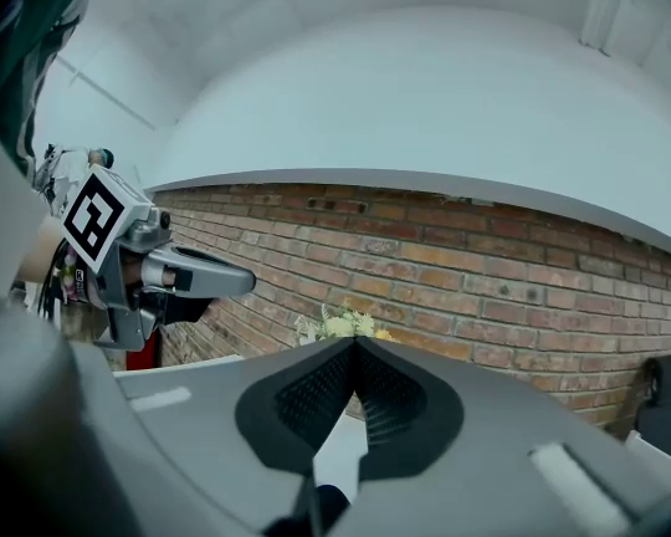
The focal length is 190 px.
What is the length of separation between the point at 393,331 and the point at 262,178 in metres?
0.708

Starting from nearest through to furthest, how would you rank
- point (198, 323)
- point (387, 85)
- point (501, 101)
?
point (501, 101) < point (387, 85) < point (198, 323)

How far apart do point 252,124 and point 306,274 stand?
725 mm

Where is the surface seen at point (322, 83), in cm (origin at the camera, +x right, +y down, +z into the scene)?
(-7.8, -76.0, 57.2)

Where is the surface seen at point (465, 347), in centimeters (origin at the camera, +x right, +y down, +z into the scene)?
(32.7, 21.3, 40.5)

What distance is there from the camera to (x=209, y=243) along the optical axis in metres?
0.899

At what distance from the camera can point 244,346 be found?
27.14 inches

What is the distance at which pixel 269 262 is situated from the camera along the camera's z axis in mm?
699

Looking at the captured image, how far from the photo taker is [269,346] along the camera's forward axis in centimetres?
64.2

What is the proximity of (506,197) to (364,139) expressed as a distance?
0.413 meters

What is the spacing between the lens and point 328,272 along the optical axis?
59.2 cm

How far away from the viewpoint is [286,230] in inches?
27.16

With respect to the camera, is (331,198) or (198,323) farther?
(198,323)

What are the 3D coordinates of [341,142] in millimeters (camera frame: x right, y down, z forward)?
(9, -367, 477)

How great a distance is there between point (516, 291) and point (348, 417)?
585mm

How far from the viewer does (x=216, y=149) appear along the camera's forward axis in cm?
77.6

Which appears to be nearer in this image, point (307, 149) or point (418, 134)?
point (418, 134)

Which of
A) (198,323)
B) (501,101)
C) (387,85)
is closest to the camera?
(501,101)

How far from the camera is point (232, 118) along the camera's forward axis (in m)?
0.794

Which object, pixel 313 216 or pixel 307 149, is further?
pixel 313 216

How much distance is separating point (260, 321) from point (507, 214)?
0.881 meters

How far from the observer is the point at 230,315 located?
744 mm

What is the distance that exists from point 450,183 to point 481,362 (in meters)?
0.469
